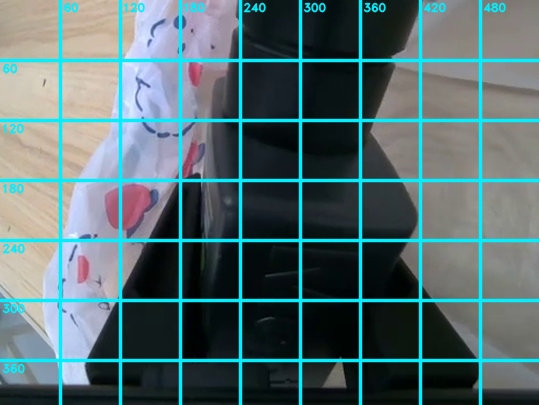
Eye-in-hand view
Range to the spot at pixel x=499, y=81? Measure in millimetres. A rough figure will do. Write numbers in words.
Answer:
one hundred thirty-five millimetres
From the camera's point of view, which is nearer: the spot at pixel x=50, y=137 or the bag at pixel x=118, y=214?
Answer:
the bag at pixel x=118, y=214
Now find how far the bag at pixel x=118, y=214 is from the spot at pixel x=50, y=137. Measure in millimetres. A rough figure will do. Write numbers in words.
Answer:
one hundred seventy-five millimetres
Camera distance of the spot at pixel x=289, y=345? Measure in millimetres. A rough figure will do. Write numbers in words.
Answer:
eighty-three millimetres
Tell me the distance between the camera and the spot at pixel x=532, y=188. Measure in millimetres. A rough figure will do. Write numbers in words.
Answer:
one hundred twenty-five millimetres
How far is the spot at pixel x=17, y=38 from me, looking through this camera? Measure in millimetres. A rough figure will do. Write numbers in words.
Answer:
three hundred seventy-five millimetres
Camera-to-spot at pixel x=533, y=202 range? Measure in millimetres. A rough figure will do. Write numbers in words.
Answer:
one hundred twenty-four millimetres
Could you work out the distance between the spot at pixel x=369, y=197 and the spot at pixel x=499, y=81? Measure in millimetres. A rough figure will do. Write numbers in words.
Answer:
one hundred millimetres
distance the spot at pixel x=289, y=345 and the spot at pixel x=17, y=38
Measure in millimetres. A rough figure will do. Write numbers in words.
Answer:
four hundred fifty-six millimetres
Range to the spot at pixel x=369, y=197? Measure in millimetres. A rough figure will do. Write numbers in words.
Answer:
sixty-seven millimetres
